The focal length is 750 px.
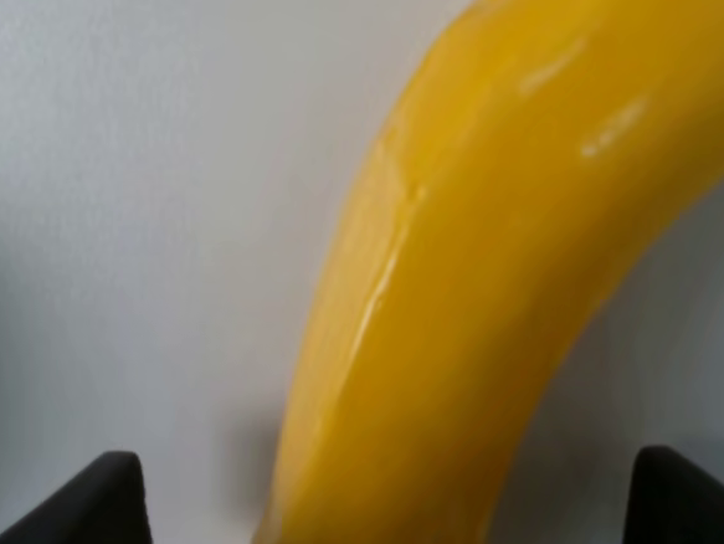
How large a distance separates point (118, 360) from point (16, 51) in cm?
5.4

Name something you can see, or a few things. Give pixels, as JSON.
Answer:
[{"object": "banana", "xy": [486, 267]}]

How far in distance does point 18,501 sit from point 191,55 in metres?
0.091

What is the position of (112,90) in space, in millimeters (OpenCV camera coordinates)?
(-40, -29, 122)

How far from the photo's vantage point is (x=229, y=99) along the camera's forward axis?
12.1 centimetres

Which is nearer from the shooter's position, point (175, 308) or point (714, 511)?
point (714, 511)

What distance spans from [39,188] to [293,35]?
0.163ft

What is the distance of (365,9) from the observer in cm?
11.6

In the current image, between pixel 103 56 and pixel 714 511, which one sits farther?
pixel 103 56

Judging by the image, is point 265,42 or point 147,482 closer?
point 265,42

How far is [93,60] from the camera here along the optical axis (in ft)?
0.397

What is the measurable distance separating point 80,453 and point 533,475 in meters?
0.084

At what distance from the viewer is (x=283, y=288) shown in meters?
0.130

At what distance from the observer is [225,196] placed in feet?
0.414

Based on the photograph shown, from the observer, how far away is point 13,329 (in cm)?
13.6

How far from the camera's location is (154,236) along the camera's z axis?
0.129 meters

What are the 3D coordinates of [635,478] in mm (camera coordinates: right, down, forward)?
(41, 31, 115)

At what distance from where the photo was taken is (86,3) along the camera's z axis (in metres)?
0.119
